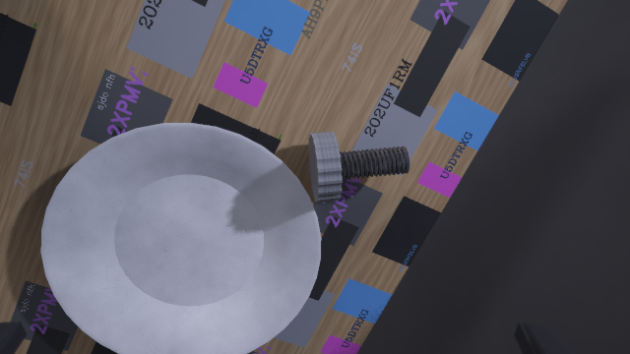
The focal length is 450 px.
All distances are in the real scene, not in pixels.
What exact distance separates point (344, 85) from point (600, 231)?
0.277 m

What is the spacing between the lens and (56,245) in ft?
0.998

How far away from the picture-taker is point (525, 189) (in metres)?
0.516

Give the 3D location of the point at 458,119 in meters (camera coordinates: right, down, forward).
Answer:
(0.108, -0.043, 0.340)

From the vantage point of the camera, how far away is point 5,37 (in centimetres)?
28.0

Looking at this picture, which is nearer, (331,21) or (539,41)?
(331,21)

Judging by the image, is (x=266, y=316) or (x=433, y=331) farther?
(x=433, y=331)

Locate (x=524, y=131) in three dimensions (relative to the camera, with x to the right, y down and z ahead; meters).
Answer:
(0.258, -0.056, 0.558)

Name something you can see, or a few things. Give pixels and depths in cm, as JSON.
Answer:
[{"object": "plate", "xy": [180, 242], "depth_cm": 33.4}, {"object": "bolt", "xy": [351, 164], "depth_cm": 30.7}]

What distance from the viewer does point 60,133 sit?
0.302m

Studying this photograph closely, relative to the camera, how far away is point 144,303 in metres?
0.342

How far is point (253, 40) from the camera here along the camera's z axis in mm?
301

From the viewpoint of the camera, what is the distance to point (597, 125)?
0.459 meters

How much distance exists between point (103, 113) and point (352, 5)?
181 mm

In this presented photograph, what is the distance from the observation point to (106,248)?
0.325 m

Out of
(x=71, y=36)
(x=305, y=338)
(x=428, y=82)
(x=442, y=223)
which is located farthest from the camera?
(x=442, y=223)

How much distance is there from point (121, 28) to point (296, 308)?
23.0cm

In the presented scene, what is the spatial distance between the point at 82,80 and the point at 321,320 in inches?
10.02
